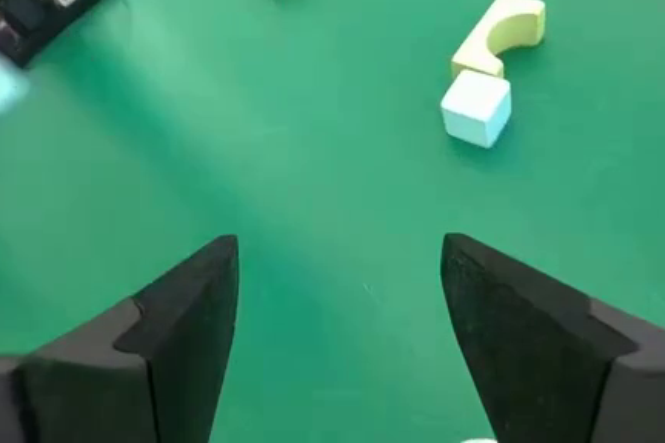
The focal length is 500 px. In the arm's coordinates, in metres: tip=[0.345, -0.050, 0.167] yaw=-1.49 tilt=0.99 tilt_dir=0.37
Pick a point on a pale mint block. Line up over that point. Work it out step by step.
Pale mint block: pixel (477, 96)
Going straight down, the gripper lands at: (452, 381)
Offset right in the picture ~ 0.044 m
Offset up in the picture ~ 0.144 m
Picture right, in the arm's axes = (cos(yaw), sin(yaw)) = (cos(-1.49), sin(-1.49)) = (0.081, -0.997)
Picture up, in the arm's axes = (-sin(yaw), cos(yaw)) = (0.997, 0.081)
Move = offset right * picture right + offset up * picture up = 0.044 * (0.081, -0.997) + 0.144 * (0.997, 0.081) = (0.147, -0.032) m
Goal = tip + move = (0.345, -0.050) + (0.147, -0.032) = (0.492, -0.082) m
Length of the move = sqrt(0.147**2 + (-0.032)**2) = 0.150 m
Lined up to begin with (within 0.02 m)? 0.150 >= 0.02, so no
